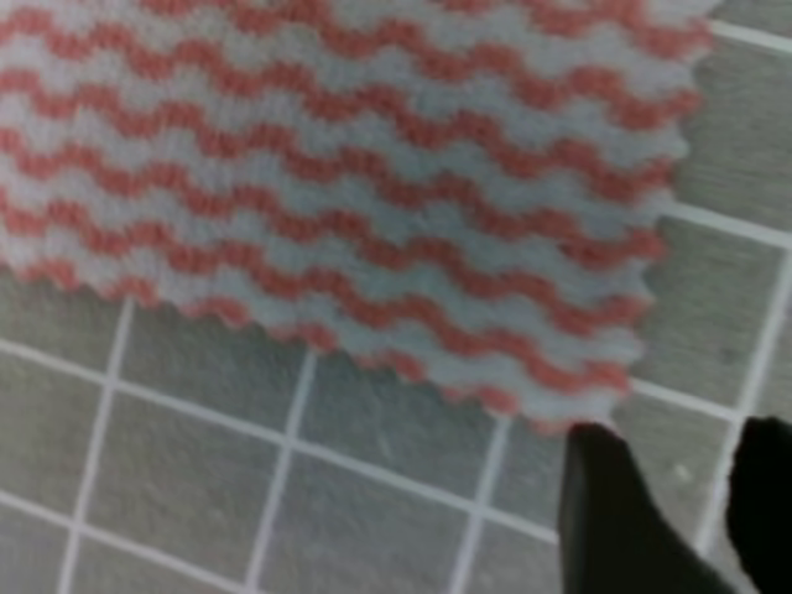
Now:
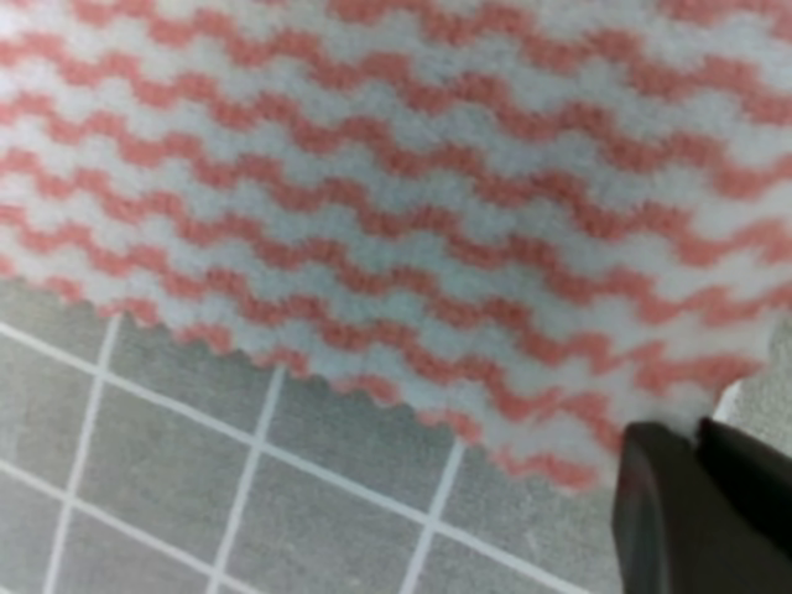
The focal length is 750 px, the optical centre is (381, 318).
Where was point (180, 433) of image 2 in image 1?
[31, 380]
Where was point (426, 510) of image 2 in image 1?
[283, 429]
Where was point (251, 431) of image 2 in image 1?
[105, 369]
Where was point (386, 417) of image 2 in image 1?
[239, 340]
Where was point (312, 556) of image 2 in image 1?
[174, 491]
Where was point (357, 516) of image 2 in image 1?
[216, 444]
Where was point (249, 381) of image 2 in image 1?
[99, 319]
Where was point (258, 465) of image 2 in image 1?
[113, 404]
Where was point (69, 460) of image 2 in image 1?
out of view
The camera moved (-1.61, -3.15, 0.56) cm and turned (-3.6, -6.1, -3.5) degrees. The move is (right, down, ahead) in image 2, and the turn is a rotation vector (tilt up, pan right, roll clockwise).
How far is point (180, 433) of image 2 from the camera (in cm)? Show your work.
In image 1: (31, 380)
Lens distortion: small
Without the rotation = (31, 380) rotated by (3.6, 6.1, 3.5) degrees = (123, 313)
Shift in y = 313 − 433 = -120 px
Pixels from centre = 313 − 318 = -5 px
Depth = (focal length × move down − pixels from centre × move ahead) / shift = (750 × (-3.15) − (-5) × 0.56) / (-120) = (-2362.5 − (-2.8)) / (-120) = -2359.7 / (-120) = 19.7 cm
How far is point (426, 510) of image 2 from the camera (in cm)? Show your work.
In image 1: (283, 429)
Lens distortion: small
Without the rotation = (283, 429) rotated by (3.6, 6.1, 3.5) degrees = (359, 377)
Shift in y = 377 − 510 = -133 px
Pixels from centre = 377 − 318 = 59 px
Depth = (focal length × move down − pixels from centre × move ahead) / shift = (750 × (-3.15) − 59 × 0.56) / (-133) = (-2362.5 − 33.04) / (-133) = -2395.54 / (-133) = 18.0 cm
